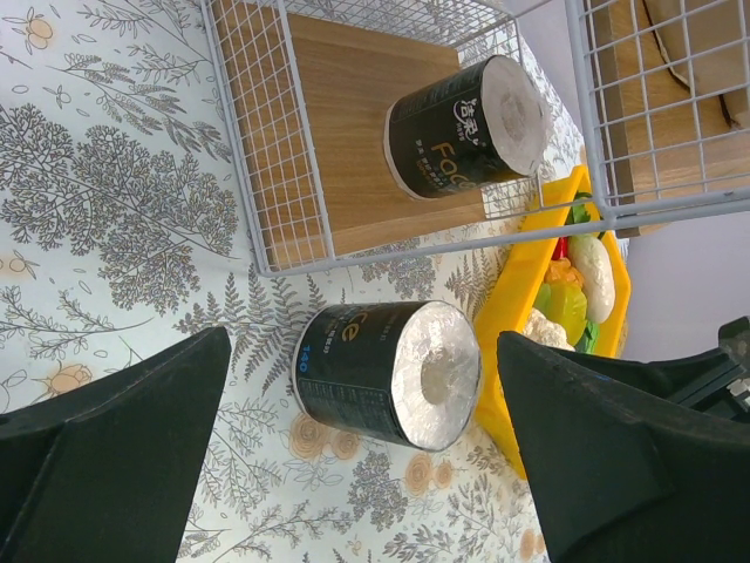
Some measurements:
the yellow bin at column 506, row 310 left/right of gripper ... right
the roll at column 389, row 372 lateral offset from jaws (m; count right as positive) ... 0.015
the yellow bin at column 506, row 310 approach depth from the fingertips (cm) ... 21.8
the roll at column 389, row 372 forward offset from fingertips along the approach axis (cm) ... 5.6
